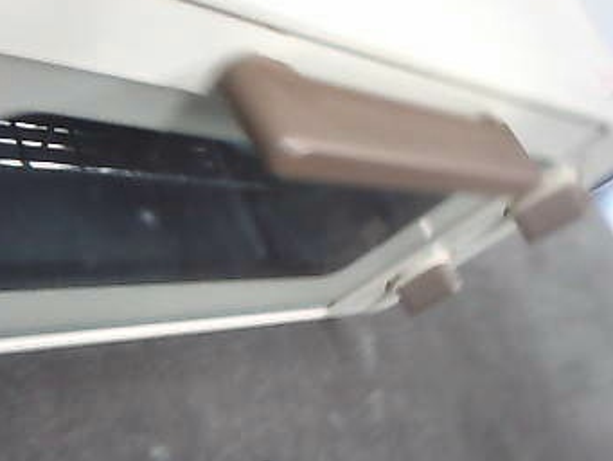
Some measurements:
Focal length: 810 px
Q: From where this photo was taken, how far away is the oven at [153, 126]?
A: About 20.2 cm.
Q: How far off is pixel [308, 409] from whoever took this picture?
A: About 43.8 cm.
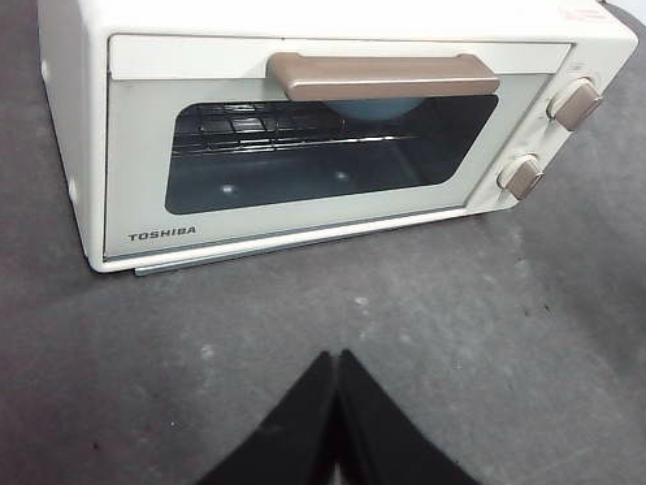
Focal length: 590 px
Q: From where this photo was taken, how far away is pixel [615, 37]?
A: About 39.1 cm.
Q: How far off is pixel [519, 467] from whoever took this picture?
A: About 40.1 cm.
